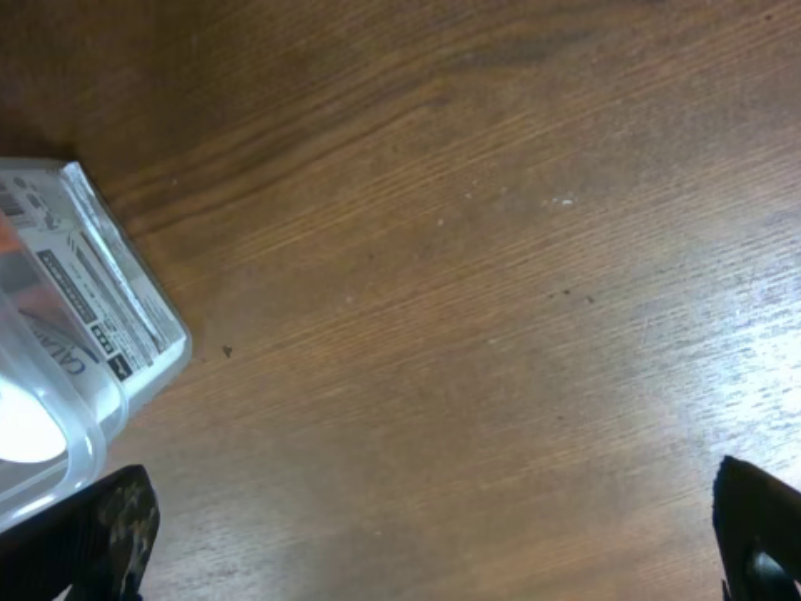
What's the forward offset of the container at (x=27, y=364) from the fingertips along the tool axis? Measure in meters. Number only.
0.072

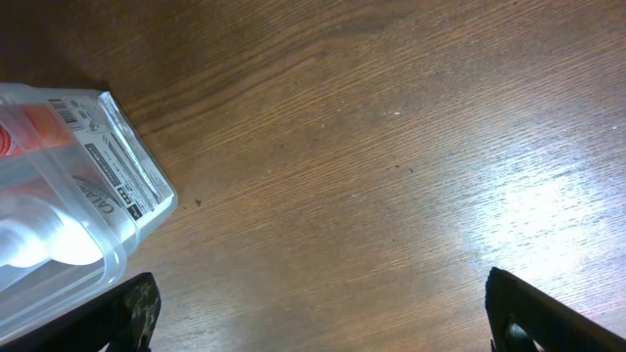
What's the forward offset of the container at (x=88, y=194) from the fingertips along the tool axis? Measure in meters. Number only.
0.085

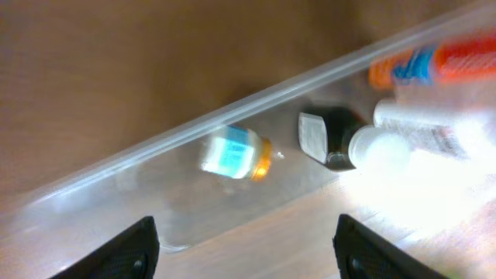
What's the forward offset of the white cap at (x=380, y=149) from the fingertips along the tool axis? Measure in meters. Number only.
0.063

